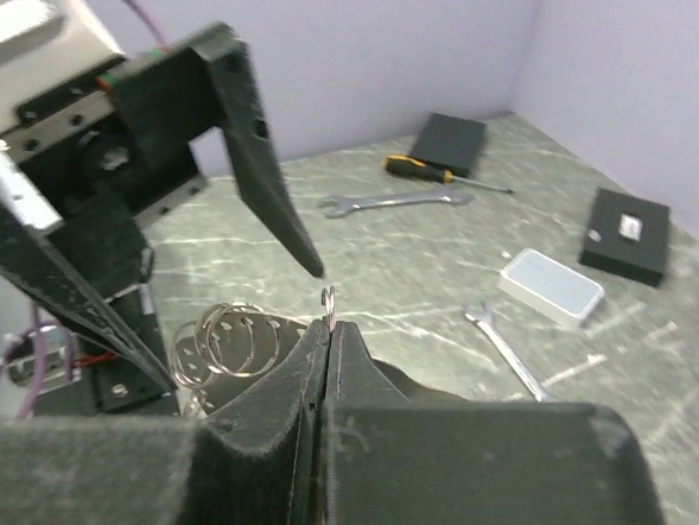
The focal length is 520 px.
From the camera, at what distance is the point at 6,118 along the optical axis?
0.19 metres

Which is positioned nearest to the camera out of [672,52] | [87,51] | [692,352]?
[87,51]

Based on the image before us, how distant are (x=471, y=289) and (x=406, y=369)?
5.88 inches

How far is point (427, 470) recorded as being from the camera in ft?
0.10

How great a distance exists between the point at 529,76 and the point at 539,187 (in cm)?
26.5

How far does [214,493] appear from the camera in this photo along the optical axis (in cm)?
3.8

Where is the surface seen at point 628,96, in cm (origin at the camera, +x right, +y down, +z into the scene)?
(41.5, -24.6, 75.7)

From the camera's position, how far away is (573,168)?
83.2 cm

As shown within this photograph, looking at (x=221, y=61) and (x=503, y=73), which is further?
(x=503, y=73)

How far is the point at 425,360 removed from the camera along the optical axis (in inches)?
21.44

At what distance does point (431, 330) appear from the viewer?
0.57 meters

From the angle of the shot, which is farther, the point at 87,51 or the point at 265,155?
the point at 265,155

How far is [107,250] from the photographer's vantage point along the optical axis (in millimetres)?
255

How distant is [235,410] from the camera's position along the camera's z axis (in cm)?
8.2

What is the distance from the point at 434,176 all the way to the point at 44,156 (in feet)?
2.08

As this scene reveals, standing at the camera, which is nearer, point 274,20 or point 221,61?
point 221,61

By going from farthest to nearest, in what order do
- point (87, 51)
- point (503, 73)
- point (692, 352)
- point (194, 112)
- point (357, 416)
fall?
1. point (503, 73)
2. point (692, 352)
3. point (194, 112)
4. point (87, 51)
5. point (357, 416)

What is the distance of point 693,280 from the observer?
2.111 ft

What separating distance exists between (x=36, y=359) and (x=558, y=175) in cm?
74.9

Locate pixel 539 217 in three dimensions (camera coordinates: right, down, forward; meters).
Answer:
(0.271, -0.064, 0.732)

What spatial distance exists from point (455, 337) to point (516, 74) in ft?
2.02

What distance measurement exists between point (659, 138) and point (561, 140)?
0.19 metres

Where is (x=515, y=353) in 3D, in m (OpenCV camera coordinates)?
(0.180, 0.098, 0.554)
